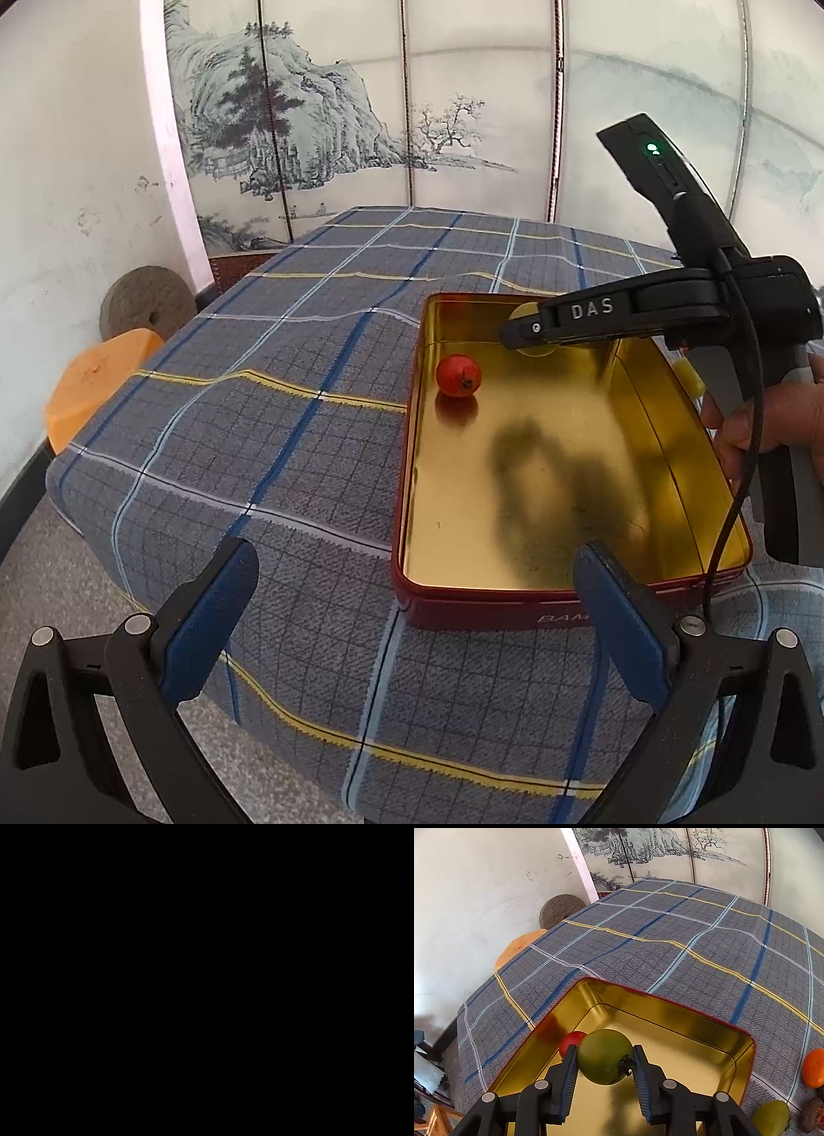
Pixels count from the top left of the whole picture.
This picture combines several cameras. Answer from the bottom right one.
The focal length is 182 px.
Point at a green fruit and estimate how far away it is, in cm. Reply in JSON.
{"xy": [605, 1060], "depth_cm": 10.1}
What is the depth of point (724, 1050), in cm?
13.2
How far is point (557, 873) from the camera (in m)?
1.245
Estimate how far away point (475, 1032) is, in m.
0.259
